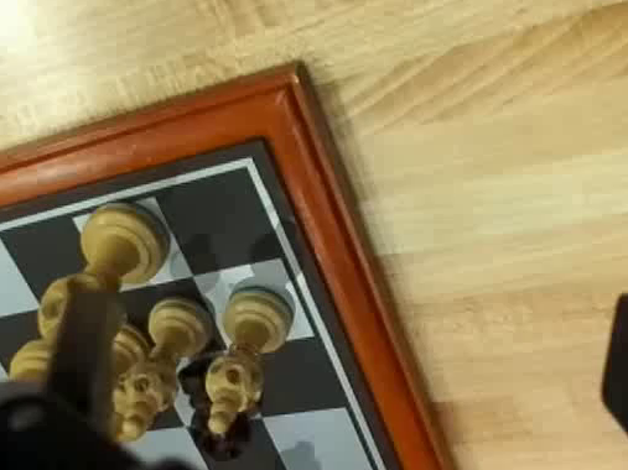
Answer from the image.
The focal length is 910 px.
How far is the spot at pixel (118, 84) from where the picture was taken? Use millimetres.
353 millimetres
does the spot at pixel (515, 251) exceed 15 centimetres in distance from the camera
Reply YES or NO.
YES
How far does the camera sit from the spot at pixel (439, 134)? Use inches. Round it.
14 inches
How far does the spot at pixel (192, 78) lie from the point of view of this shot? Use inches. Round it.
14 inches
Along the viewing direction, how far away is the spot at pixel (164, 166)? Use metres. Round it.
0.35 metres
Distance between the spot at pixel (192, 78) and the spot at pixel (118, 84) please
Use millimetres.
31 millimetres
